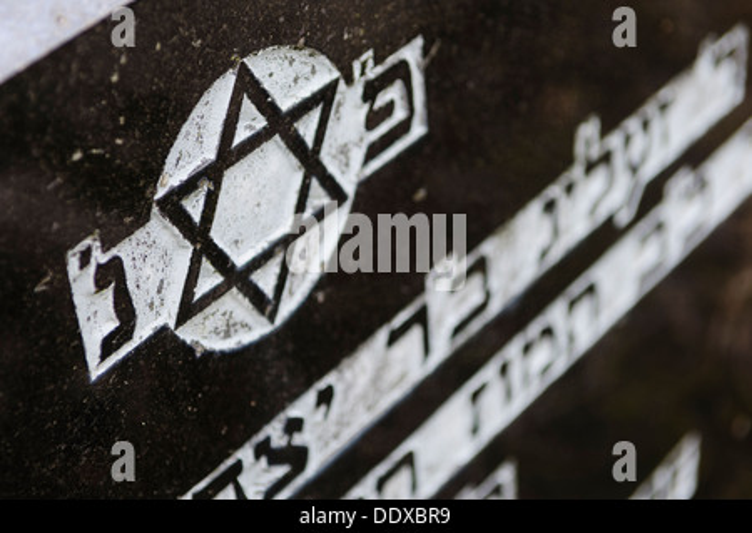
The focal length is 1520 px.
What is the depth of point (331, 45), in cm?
46.3
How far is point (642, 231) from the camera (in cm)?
64.0
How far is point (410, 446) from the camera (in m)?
0.550
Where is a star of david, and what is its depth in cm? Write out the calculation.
Position in the image: (214, 192)
Edges: (177, 326), (335, 79)
Size in pixels = sqrt((335 - 177)**2 + (326 - 79)**2) = 293 px
True size ~ 8.6 cm
Distance = focal length * true size / size in pixels = 1520 * 8.6 / 293 = 44.6 cm
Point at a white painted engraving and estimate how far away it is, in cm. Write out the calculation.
Position in the image: (248, 201)
Edges: (87, 361), (418, 37)
Size in pixels = sqrt((418 - 87)**2 + (361 - 37)**2) = 463 px
True size ~ 13.8 cm
Distance = focal length * true size / size in pixels = 1520 * 13.8 / 463 = 45.3 cm
